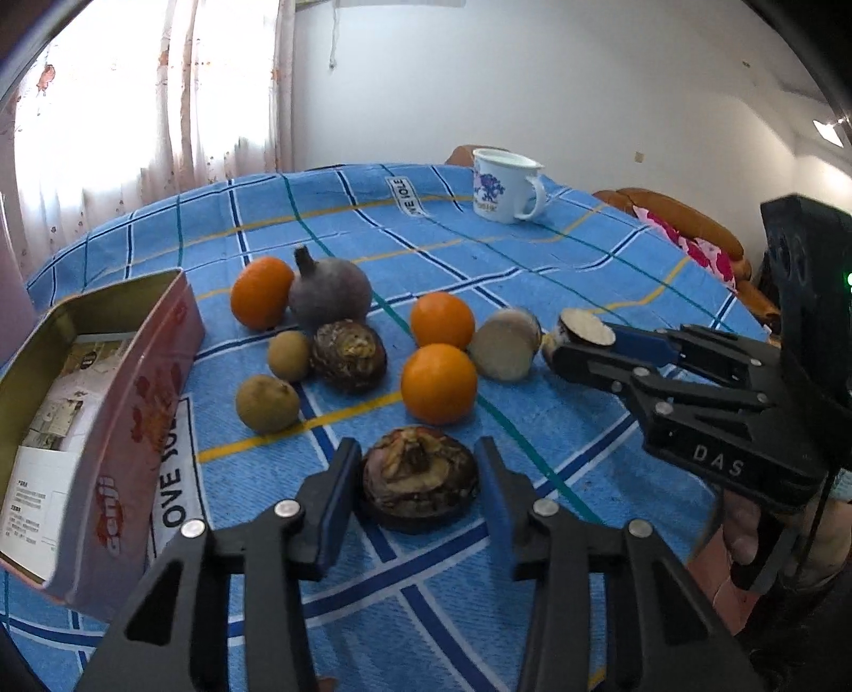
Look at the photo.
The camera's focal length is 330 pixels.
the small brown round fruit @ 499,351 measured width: 0.033 metres
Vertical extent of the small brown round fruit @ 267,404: 0.021 metres
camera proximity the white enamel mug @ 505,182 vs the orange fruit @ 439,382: the orange fruit
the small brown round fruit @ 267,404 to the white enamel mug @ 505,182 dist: 0.404 metres
